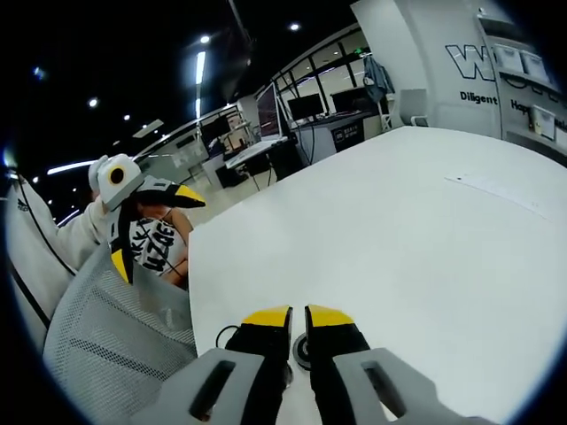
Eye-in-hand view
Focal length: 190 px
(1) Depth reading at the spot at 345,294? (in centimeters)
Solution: Looks like 20.6 centimeters.
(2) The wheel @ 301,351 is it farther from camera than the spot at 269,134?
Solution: No
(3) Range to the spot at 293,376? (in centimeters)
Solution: I'd estimate 13.7 centimeters.
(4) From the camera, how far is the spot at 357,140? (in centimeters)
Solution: It's roughly 209.1 centimeters from the lens.
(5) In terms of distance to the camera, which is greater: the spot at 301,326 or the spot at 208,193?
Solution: The spot at 208,193 is further.
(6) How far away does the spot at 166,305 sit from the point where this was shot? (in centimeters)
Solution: About 24.5 centimeters.
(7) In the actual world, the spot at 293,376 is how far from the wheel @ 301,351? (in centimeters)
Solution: Around 3.3 centimeters, point to point.
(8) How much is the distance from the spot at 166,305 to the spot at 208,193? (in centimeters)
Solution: Around 419.5 centimeters.
